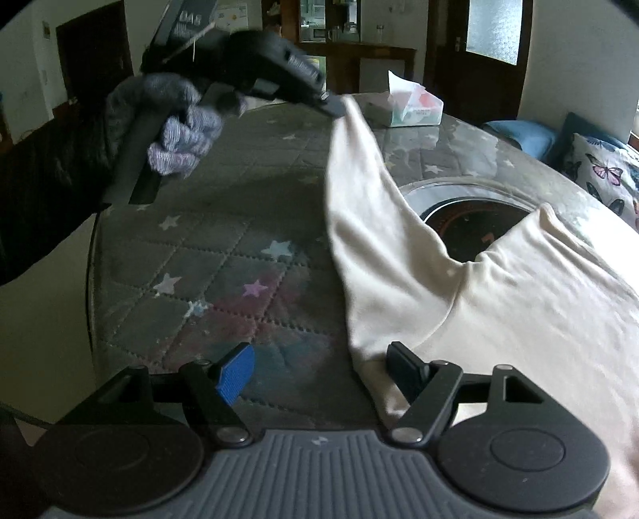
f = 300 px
Which one is farther, camera-wise: the point at (119,123) or the point at (449,109)?
point at (449,109)

How far apart, point to point, are the point at (468,187) and the point at (284,240) (inches)? Leave out the unit.
9.6

does the point at (284,240) exceed 5 inches in distance from the camera
yes

